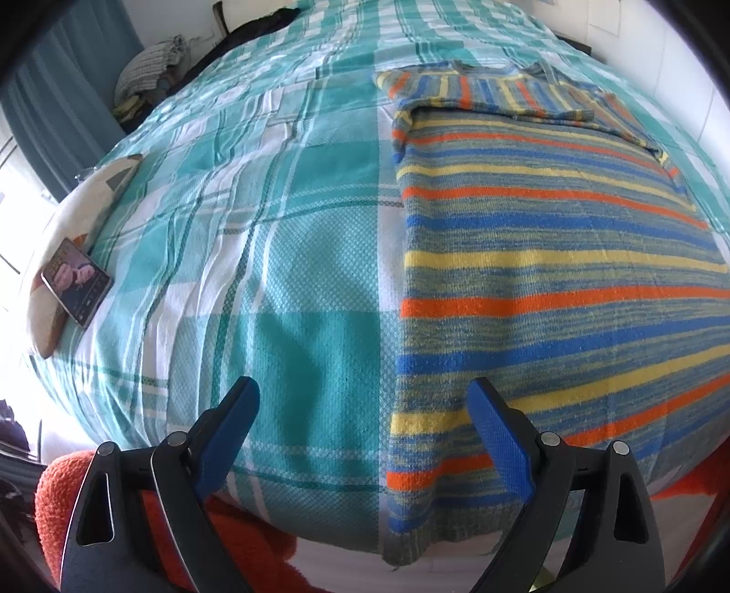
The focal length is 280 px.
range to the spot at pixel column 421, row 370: 0.123 m
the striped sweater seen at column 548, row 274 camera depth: 0.132 m
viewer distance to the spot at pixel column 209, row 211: 0.216 m
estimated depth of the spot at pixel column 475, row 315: 0.130 m
